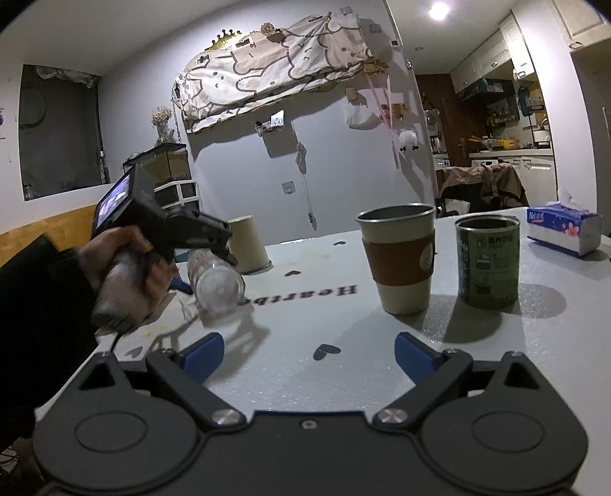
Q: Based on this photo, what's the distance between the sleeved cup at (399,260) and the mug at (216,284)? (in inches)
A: About 8.0 inches, straight-line.
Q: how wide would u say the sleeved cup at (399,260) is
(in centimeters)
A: I'd say 6.6 centimeters.
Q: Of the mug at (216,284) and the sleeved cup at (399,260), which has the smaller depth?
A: Pretty sure it's the sleeved cup.
